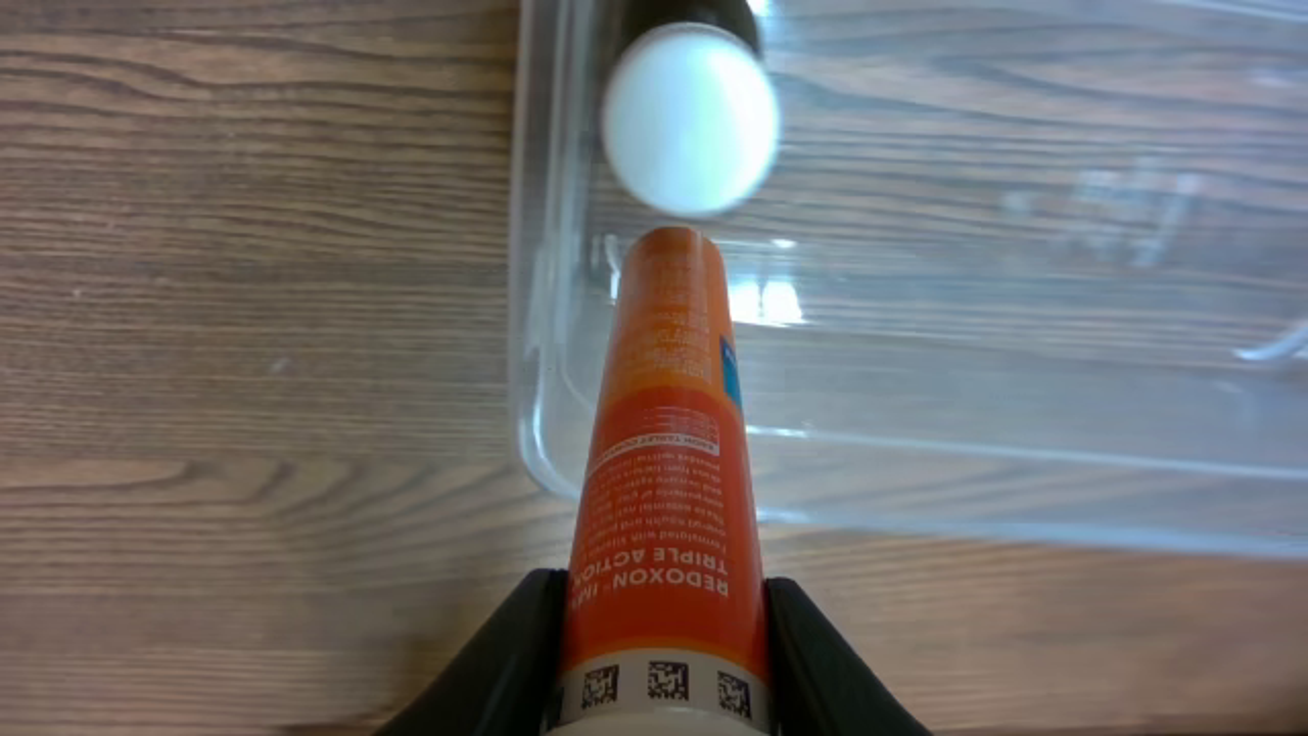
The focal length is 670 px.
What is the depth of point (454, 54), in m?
0.204
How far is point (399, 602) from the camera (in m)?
0.323
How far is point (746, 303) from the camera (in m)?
0.251
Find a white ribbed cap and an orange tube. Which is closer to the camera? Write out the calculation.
White ribbed cap: at (691, 113), depth ≈ 10.3 cm
Orange tube: at (665, 626), depth ≈ 7.2 cm
Compare the depths: 7.2 < 10.3
Closer: orange tube
